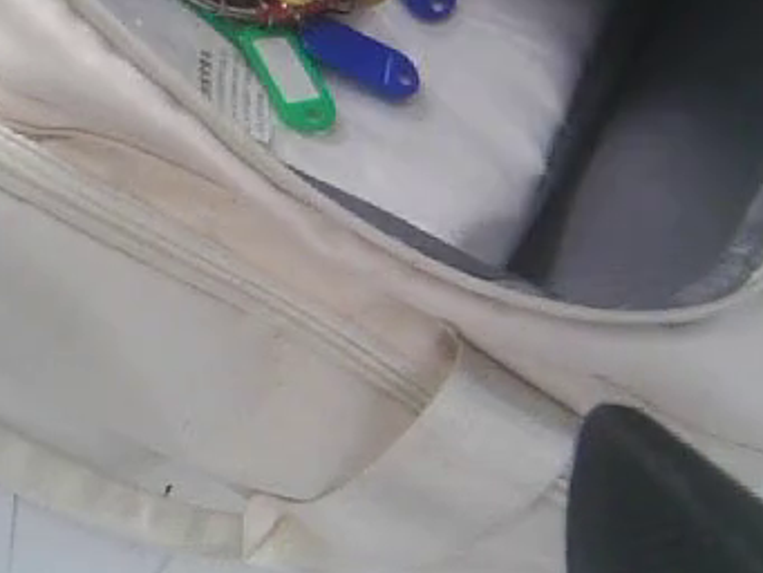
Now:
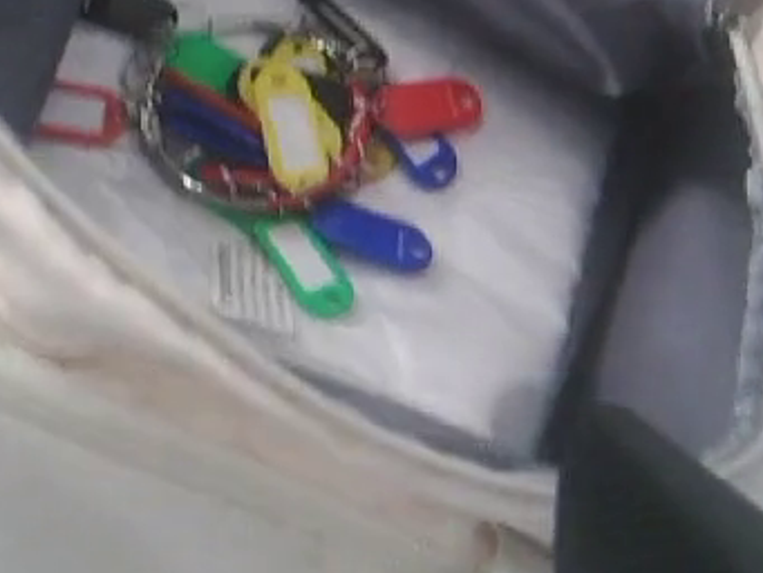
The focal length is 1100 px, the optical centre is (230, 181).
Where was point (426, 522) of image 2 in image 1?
[389, 328]
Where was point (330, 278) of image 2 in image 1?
[312, 94]
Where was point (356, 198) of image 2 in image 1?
[348, 19]
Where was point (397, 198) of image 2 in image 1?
[390, 24]
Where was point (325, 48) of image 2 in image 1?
out of view
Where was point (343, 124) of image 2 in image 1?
out of view
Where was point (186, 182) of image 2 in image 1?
out of view
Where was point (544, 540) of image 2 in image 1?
[507, 352]
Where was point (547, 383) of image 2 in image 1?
[517, 218]
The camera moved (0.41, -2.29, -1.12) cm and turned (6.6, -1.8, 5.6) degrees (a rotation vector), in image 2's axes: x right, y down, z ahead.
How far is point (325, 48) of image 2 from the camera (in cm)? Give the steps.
Match in image 1: out of view, so can't triangulate
Estimated depth ≈ 42.8 cm
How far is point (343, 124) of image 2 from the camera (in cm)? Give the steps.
Match in image 1: out of view, so can't triangulate
Estimated depth ≈ 41.1 cm
